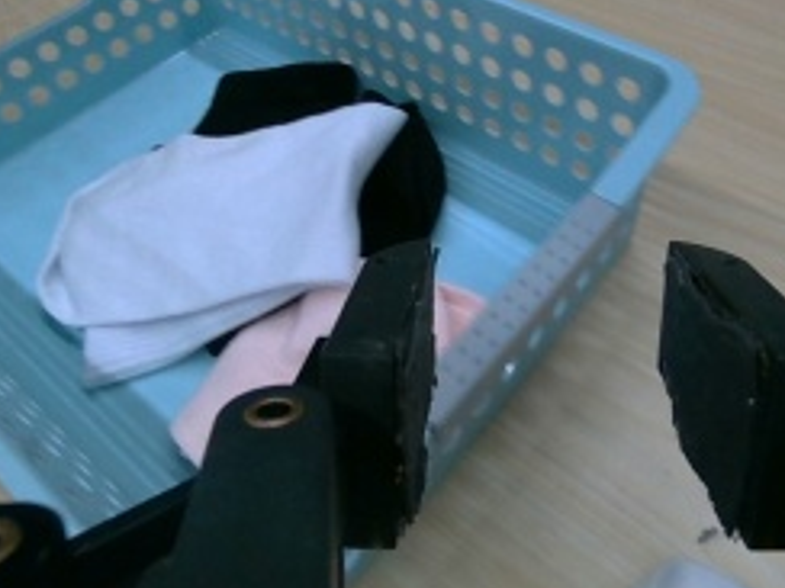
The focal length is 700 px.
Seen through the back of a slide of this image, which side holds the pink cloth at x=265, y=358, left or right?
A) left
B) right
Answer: B) right
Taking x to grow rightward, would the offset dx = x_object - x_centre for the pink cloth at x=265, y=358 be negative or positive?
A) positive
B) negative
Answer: B) negative
